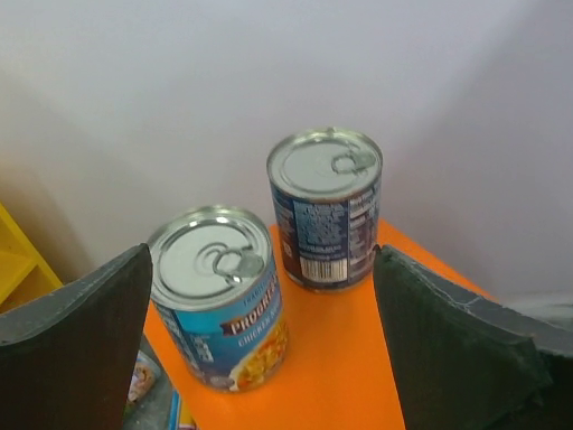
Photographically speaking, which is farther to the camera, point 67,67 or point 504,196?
point 504,196

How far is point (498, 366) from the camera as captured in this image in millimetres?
67

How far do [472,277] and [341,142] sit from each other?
0.463m

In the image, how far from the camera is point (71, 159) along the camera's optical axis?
2.003ft

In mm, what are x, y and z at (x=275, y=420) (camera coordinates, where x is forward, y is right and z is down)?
(305, -8, 143)

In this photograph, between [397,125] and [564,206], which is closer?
[397,125]

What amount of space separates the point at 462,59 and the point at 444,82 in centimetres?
2.8

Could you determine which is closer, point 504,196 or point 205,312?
point 205,312

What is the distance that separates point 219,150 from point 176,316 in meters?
0.344

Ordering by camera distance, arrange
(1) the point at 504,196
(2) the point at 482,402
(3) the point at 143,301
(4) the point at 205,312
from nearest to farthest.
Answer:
1. (2) the point at 482,402
2. (3) the point at 143,301
3. (4) the point at 205,312
4. (1) the point at 504,196

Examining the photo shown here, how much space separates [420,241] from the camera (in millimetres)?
651

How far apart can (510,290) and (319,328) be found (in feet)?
1.624

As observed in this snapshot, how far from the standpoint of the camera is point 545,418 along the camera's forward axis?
6.0 cm

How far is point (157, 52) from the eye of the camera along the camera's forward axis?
1.580 feet

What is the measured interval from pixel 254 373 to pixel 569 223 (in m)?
0.510

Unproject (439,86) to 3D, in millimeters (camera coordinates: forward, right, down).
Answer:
(476, 165, -138)

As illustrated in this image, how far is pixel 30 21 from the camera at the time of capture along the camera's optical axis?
475 mm

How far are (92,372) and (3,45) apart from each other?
21.94 inches

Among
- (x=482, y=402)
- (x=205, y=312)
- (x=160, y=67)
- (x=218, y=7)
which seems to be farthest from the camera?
(x=160, y=67)

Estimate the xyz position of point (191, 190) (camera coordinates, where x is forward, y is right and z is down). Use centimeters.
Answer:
(62.0, -13.6, -3.4)

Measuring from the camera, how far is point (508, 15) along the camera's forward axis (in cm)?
42.1

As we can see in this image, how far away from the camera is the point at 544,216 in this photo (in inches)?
23.49

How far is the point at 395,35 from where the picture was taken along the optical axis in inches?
17.44
